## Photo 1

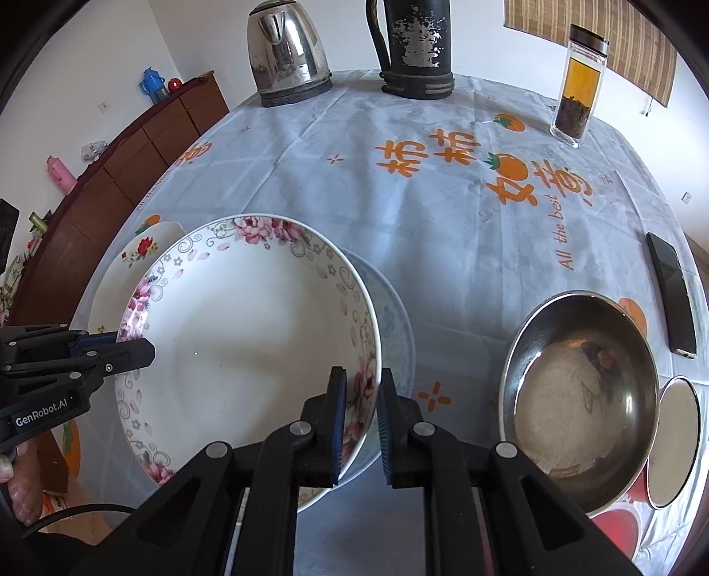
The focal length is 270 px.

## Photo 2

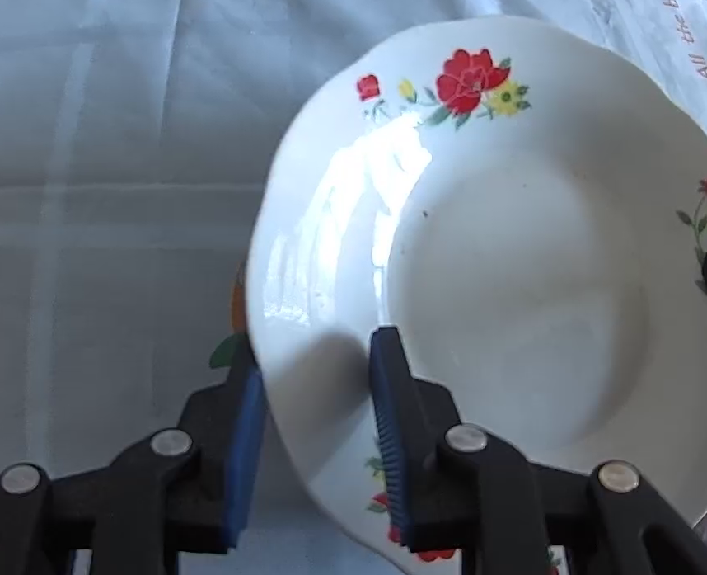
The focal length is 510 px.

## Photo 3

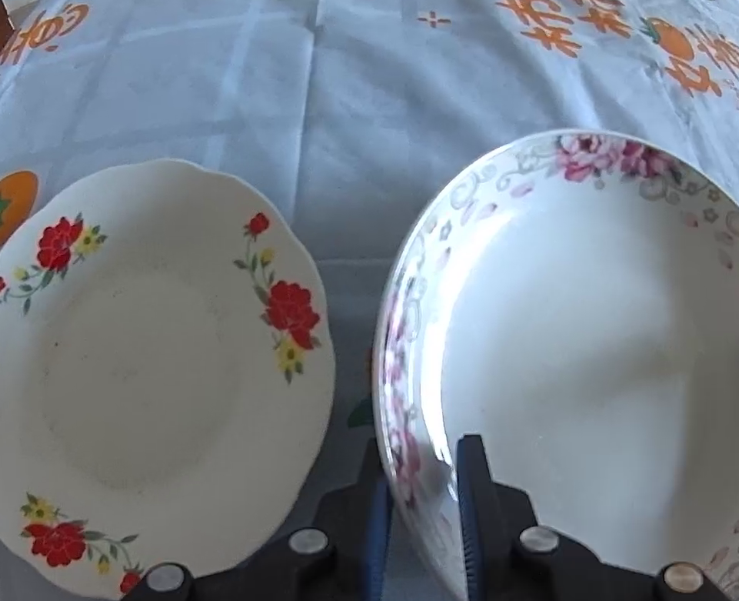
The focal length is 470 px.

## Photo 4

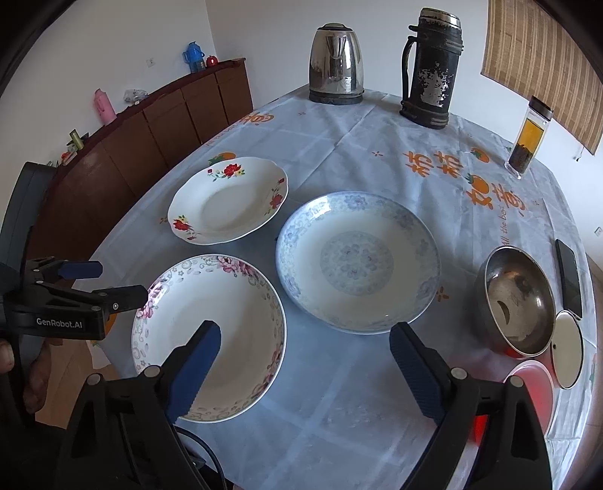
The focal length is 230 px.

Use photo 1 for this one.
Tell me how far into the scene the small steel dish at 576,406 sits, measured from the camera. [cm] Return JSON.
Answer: {"answer_cm": 13.0}
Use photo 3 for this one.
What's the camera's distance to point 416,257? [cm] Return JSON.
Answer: {"answer_cm": 12.7}
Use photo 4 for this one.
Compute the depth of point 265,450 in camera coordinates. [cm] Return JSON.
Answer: {"answer_cm": 15.7}
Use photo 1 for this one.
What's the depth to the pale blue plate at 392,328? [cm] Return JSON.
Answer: {"answer_cm": 15.8}
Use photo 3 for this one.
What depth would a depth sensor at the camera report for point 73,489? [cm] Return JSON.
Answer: {"answer_cm": 15.8}
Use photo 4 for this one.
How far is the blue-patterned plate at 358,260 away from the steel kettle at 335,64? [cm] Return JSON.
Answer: {"answer_cm": 54.4}
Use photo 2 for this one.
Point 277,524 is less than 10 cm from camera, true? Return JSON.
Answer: {"answer": false}
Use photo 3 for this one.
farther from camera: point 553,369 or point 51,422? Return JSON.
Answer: {"answer": "point 51,422"}
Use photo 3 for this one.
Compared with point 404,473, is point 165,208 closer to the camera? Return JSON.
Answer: {"answer": false}
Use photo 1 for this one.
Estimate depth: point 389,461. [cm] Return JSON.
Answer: {"answer_cm": 6.9}
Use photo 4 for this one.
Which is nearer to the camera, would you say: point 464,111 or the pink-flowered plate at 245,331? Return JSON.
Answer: {"answer": "pink-flowered plate at 245,331"}
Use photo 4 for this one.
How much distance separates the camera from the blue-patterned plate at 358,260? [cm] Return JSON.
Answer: {"answer_cm": 25.5}
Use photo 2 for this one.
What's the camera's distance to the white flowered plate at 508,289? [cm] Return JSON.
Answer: {"answer_cm": 15.4}
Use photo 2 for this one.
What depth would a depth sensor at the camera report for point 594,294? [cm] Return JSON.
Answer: {"answer_cm": 15.8}
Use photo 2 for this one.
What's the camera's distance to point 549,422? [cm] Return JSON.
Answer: {"answer_cm": 14.8}
